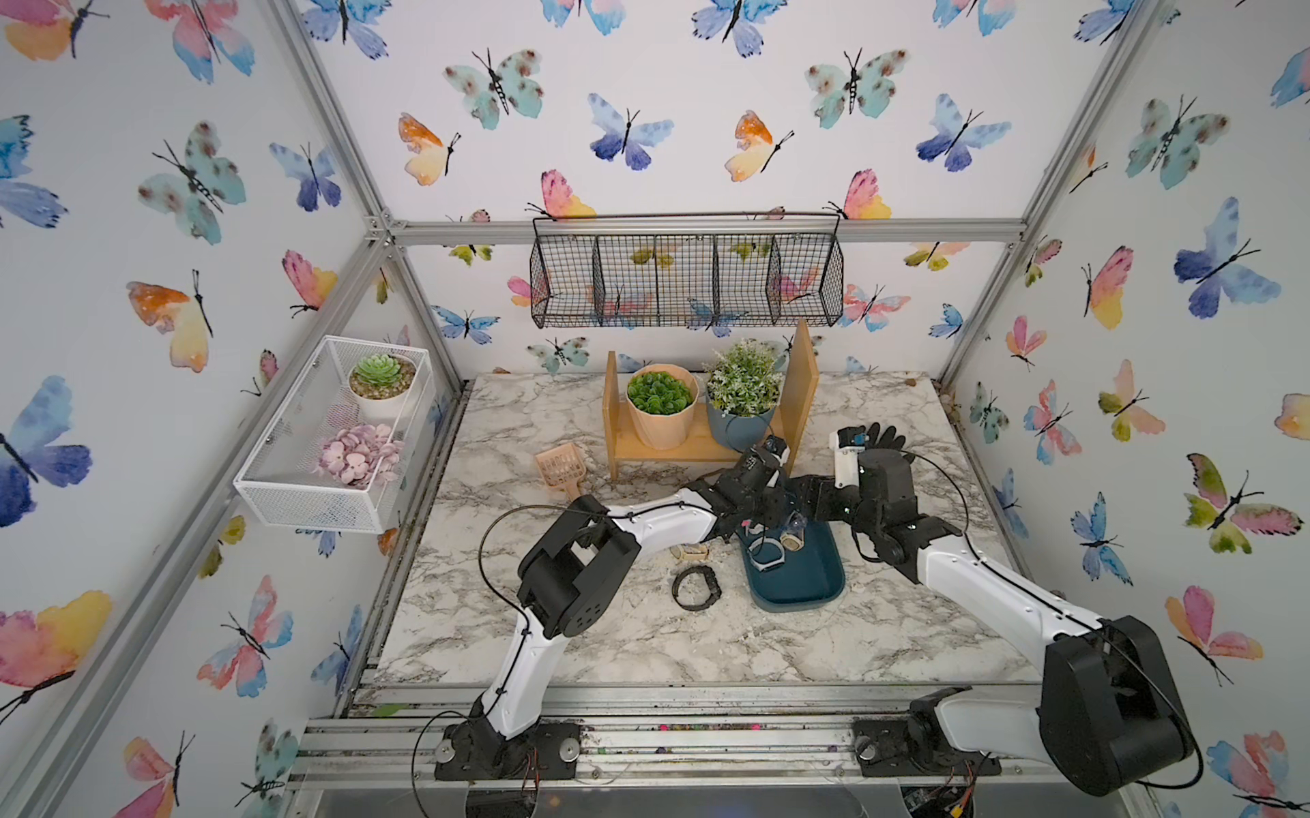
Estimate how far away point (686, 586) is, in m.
0.917
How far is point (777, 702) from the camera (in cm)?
82.4
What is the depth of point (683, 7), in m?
0.727
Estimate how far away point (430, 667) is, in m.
0.832
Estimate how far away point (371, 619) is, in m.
0.928
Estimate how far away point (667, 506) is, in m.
0.648
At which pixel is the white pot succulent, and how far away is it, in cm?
(379, 384), 72.6 cm
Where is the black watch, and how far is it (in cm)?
(715, 594), 87.1 cm
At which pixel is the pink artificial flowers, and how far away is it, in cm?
(361, 455), 63.5 cm
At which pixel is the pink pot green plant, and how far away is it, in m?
(661, 398), 0.932 m
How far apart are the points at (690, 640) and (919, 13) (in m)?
1.003
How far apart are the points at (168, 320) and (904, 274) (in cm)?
115.4
